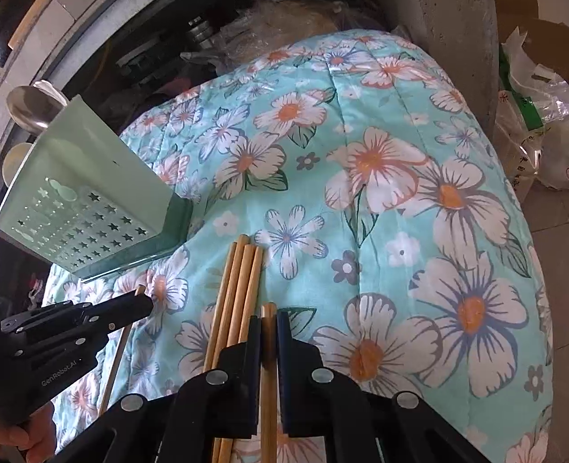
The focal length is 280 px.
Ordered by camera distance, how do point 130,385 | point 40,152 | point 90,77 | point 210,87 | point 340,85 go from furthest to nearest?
point 90,77 > point 210,87 > point 340,85 > point 130,385 > point 40,152

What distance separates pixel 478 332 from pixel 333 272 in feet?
0.26

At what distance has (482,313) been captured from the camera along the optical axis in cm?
9.7

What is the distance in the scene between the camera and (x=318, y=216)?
15.7 cm

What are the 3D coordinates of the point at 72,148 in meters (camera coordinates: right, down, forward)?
(-0.131, -0.056, 0.130)

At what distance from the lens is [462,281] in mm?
106

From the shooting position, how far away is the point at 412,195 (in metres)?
0.13

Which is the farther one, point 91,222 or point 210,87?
point 210,87

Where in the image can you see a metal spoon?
(30, 106)

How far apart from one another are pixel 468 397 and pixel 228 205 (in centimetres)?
18.3

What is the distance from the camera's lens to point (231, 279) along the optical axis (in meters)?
0.16

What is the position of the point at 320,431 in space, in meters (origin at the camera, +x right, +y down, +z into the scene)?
(0.011, 0.055, 0.062)

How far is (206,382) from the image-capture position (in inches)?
2.74

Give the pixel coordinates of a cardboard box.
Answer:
[562, 51]

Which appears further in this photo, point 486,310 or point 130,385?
point 130,385

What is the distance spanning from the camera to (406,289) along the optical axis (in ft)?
0.38

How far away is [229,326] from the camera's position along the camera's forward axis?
0.485ft

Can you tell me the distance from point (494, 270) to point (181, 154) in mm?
293
